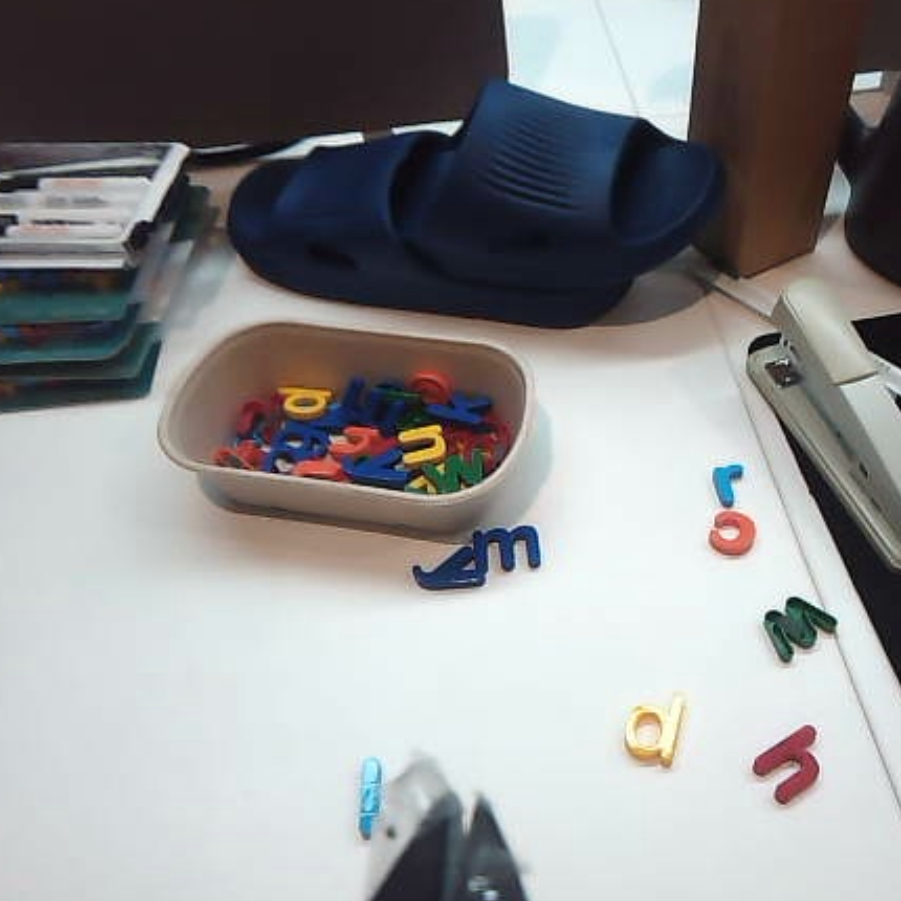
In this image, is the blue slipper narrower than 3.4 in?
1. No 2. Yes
1. No
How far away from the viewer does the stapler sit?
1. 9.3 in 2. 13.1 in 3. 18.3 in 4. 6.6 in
3. 18.3 in
